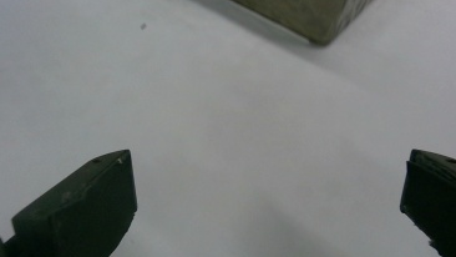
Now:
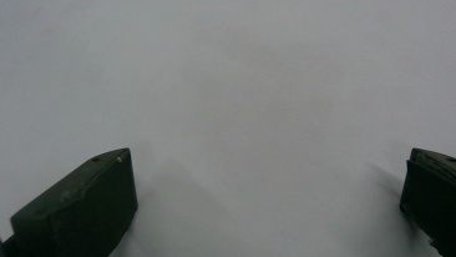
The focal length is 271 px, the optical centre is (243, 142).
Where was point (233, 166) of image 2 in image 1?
[239, 240]
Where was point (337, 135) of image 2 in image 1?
[315, 216]
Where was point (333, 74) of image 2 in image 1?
[313, 165]
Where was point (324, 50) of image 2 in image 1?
[307, 145]
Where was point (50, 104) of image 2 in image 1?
hidden
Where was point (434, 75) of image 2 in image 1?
[388, 167]
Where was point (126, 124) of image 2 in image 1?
[159, 204]
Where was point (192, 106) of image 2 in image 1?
[208, 191]
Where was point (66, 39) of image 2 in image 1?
[111, 130]
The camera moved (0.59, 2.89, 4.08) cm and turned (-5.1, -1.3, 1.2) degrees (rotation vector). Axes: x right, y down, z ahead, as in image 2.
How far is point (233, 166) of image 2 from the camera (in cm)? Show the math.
Match in image 1: (239, 240)
Lens distortion: small
Without the rotation = (239, 240) rotated by (5.1, 1.3, -1.2) degrees = (247, 214)
Parallax in y = 214 - 166 = 48 px
Pixels from centre = 214 - 142 = 72 px
Depth = (focal length · move down - pixels from centre · move ahead) / parallax = (271 · 2.89 - 72 · 4.08) / 48 = (783.19 - 293.76) / 48 = 489.43 / 48 = 10.2 cm
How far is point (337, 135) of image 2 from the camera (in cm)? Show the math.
Match in image 1: (315, 216)
Lens distortion: small
Without the rotation = (315, 216) rotated by (5.1, 1.3, -1.2) degrees = (321, 189)
Parallax in y = 189 - 135 = 54 px
Pixels from centre = 189 - 142 = 47 px
Depth = (focal length · move down - pixels from centre · move ahead) / parallax = (271 · 2.89 - 47 · 4.08) / 54 = (783.19 - 191.76) / 54 = 591.43 / 54 = 11.0 cm
